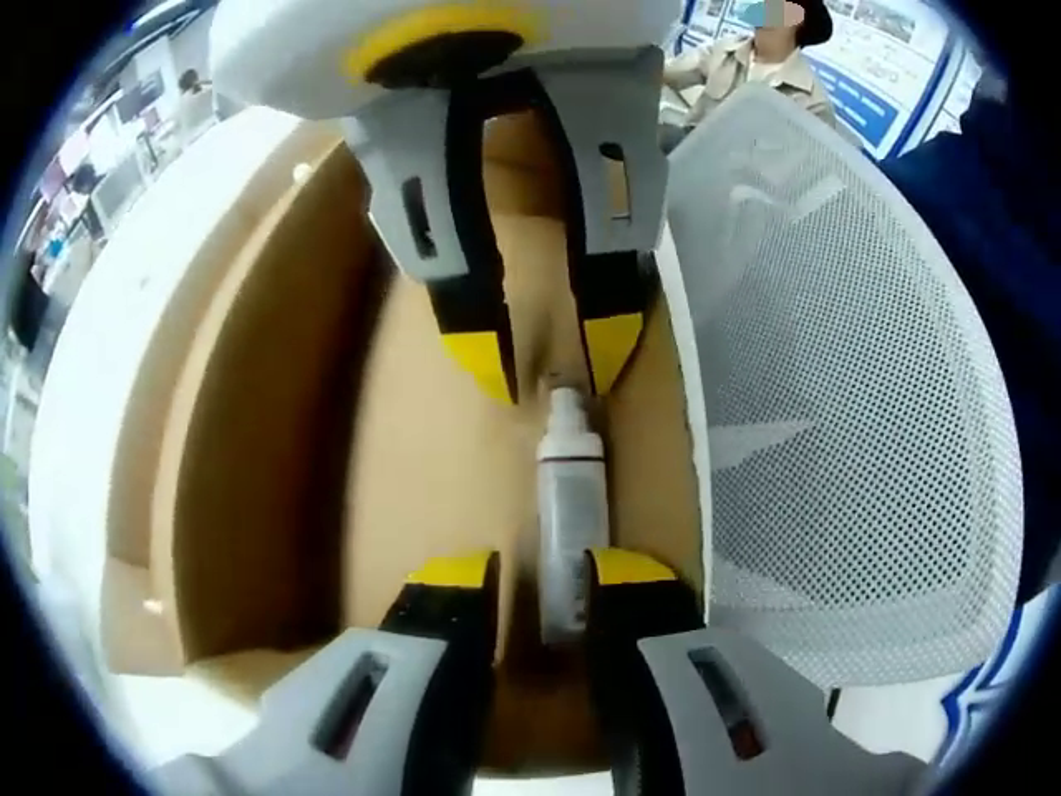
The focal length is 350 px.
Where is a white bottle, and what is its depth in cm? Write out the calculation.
Pixel: (567, 523)
Endpoints: (539, 516), (607, 516)
Span in pixels = 607 - 539 = 68 px
True span ≈ 2.6 cm
Distance from the camera = focal length · true span / span in pixels = 350 · 2.6 / 68 = 13.4 cm
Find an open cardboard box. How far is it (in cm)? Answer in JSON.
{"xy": [266, 431], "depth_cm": 11.1}
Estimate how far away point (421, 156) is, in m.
0.075
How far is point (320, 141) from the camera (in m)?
0.162
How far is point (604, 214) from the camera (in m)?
0.089
